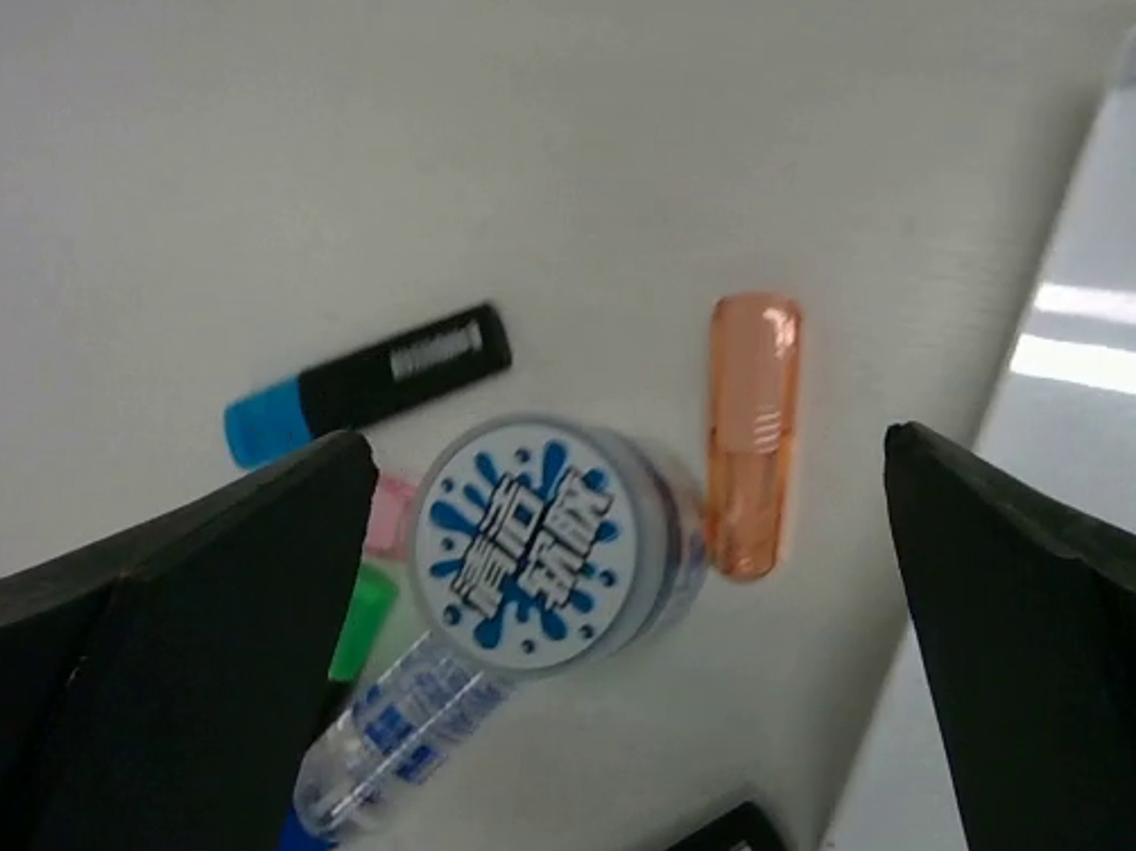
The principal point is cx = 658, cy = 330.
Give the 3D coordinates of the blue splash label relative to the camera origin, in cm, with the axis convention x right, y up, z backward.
(-3.2, -5.0, -21.7)
